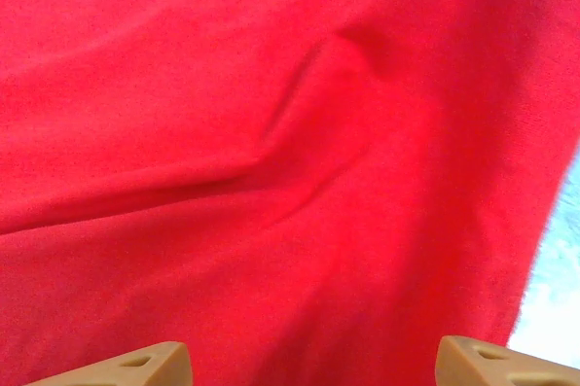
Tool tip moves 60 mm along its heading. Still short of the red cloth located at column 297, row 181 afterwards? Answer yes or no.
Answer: Yes
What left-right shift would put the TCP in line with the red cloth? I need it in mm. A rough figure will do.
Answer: left: 6
